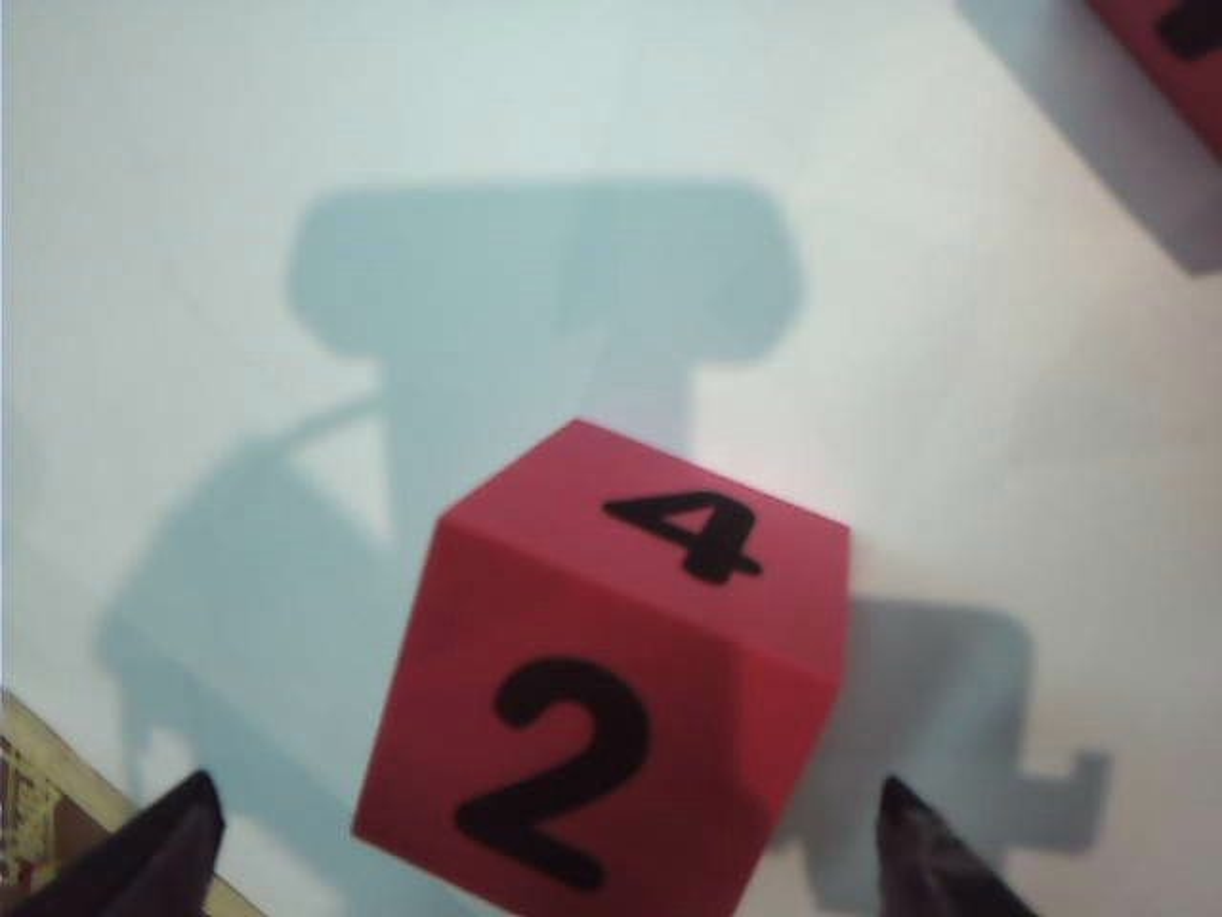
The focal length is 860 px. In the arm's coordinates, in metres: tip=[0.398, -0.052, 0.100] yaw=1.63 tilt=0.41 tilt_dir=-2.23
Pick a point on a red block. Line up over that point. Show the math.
Red block: at (602, 671)
Spot straight below the gripper: (579, 754)
Offset right in the image: about 0.003 m
Offset up in the image: about 0.012 m
Image right, in the arm's axes = (cos(yaw), sin(yaw)) = (cos(1.63), sin(1.63)) = (-0.059, 0.998)
Image up, in the arm's axes = (-sin(yaw), cos(yaw)) = (-0.998, -0.059)
Move = offset right * image right + offset up * image up = 0.003 * (-0.059, 0.998) + 0.012 * (-0.998, -0.059) = (-0.012, 0.002) m
Target = tip + move = (0.398, -0.052) + (-0.012, 0.002) = (0.386, -0.050) m
Length of the move = sqrt((-0.012)^2 + 0.002^2) = 0.012 m
Lined up already (within 0.02 m)? 0.012 < 0.02, so yes
